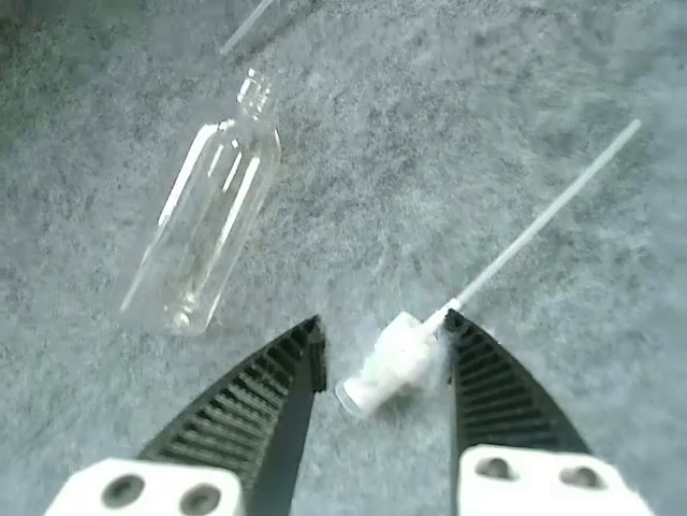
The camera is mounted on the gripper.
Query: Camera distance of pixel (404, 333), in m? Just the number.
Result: 0.190
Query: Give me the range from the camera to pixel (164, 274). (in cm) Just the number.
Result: 23.2
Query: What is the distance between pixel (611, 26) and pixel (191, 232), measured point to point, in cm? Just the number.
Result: 19.3
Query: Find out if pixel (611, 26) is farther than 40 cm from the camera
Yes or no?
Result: No.
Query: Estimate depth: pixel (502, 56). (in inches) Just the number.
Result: 7.5
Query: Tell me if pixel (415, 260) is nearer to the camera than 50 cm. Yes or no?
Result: Yes.
